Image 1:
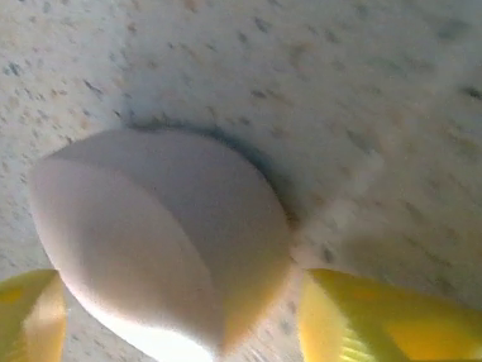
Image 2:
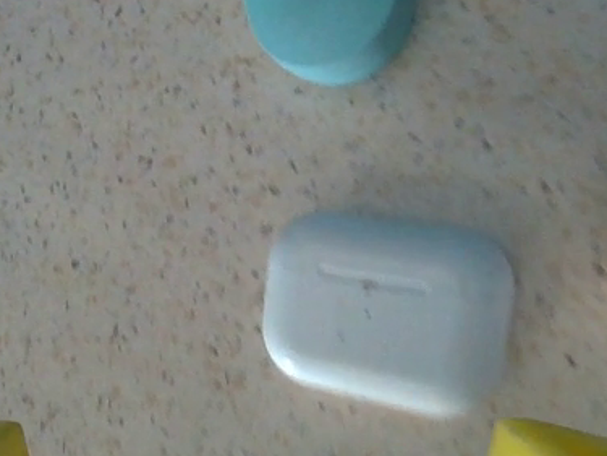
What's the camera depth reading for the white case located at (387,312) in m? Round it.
It's 0.15 meters away.
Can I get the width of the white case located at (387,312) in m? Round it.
About 0.06 meters, judging by the image.
